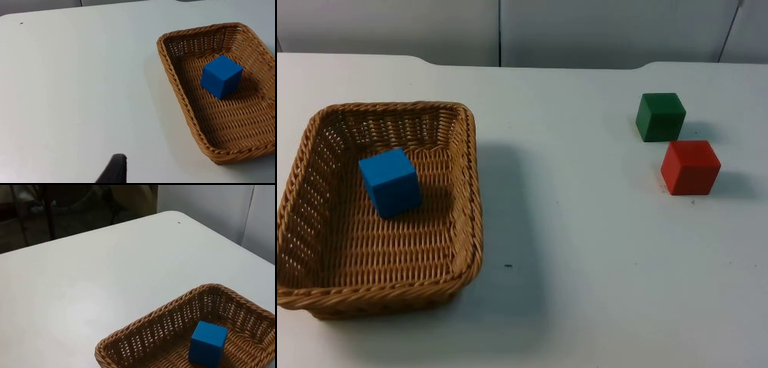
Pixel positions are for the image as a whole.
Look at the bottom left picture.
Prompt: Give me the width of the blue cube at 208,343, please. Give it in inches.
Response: ~2 inches

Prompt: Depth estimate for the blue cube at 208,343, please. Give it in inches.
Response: ~22 inches

